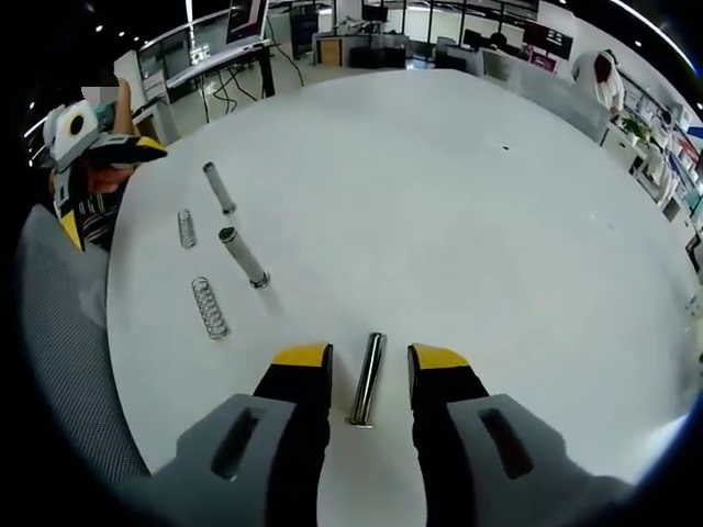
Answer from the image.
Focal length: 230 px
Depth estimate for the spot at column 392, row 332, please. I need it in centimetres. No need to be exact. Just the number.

15

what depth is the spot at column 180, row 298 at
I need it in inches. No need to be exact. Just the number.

6

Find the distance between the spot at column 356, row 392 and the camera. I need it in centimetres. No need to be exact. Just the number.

12

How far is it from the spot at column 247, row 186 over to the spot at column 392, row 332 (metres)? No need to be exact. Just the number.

0.23

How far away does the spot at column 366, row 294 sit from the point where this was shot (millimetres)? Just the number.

167

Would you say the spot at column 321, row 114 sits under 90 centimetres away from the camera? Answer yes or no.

yes

